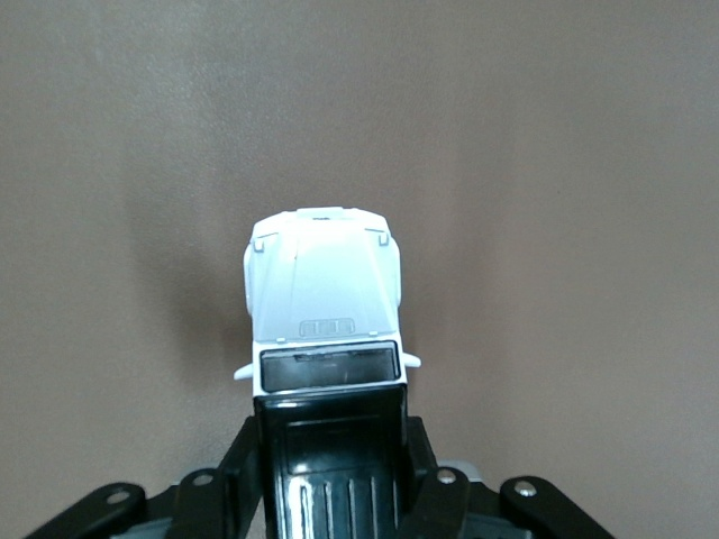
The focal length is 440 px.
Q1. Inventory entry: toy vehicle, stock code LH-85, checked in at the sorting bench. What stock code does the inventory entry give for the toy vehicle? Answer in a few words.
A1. Stock code LH-85

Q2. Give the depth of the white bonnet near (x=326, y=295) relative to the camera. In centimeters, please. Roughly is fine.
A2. 13 centimetres

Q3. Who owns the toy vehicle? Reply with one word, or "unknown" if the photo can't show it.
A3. Unknown

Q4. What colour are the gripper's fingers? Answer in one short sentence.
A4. The gripper's fingers are black.

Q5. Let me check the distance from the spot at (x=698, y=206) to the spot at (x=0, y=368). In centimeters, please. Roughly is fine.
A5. 29 centimetres

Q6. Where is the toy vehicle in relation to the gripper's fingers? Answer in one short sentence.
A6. The toy vehicle is between the gripper's two fingers.

